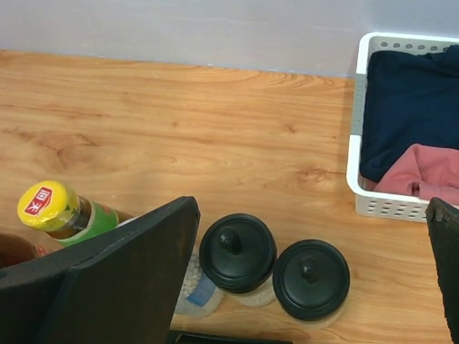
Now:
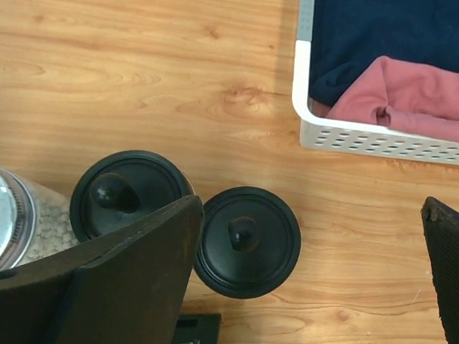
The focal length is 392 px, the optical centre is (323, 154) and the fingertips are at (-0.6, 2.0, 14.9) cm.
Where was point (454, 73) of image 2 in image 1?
out of view
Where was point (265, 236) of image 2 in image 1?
[324, 271]
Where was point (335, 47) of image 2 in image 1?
[381, 138]
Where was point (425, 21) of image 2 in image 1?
[453, 114]
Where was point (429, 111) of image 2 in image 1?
[456, 184]
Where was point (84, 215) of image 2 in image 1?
[208, 257]
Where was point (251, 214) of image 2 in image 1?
[314, 256]
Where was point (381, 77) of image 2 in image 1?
[414, 159]
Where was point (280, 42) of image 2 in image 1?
[341, 133]
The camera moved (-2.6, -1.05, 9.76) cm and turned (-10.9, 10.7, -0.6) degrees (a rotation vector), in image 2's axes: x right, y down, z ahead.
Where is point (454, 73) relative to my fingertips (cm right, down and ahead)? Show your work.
In image 1: out of view, so can't triangulate
Depth by eye ≈ 30.5 cm
Right of the camera = (x - centre x) × depth / focal length = (454 - 323) × 30.5 / 392 = 10.2 cm
Down from the camera = (y - centre y) × depth / focal length = (73 - 154) × 30.5 / 392 = -6.3 cm
From the fingertips = (right, down, depth) - fingertips = (10.2, -6.3, 30.5) - (-0.6, 2.0, 14.9) = (10.8, -8.3, 15.6) cm
Is that point where the fingertips would close? no
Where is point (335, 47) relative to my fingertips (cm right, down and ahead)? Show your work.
In image 1: (381, 138)
Lens distortion: small
Corrected for the turn = (381, 138) rotated by (10.9, -10.7, 0.6) degrees = (308, 62)
Shift in x = 308 - 335 = -27 px
Pixels from centre = 308 - 323 = -15 px
Depth = (focal length × move right - pixels from centre × move ahead) / shift = (392 × (-2.6) - (-15) × 9.76) / (-27) = (-1019.2 - (-146.4)) / (-27) = -872.8 / (-27) = 32.3 cm
Right of the camera = (x - centre x) × depth / focal length = (335 - 323) × 32.3 / 392 = 1.0 cm
Down from the camera = (y - centre y) × depth / focal length = (47 - 154) × 32.3 / 392 = -8.8 cm
From the fingertips = (right, down, depth) - fingertips = (1.0, -8.8, 32.3) - (-0.6, 2.0, 14.9) = (1.6, -10.8, 17.4) cm
Is that point where the fingertips would close? no
